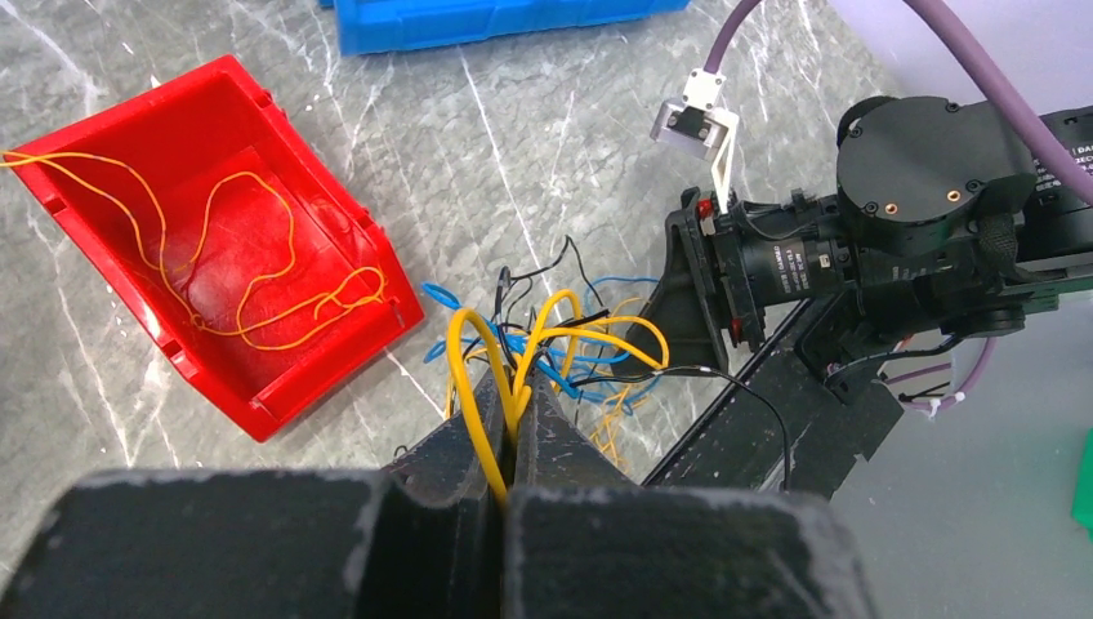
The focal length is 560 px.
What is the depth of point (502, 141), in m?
0.436
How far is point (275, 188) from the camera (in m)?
0.371
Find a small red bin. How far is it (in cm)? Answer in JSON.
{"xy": [203, 129], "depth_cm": 32.8}
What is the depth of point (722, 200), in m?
0.311
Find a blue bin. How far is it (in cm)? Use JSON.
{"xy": [380, 25], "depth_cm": 37.4}
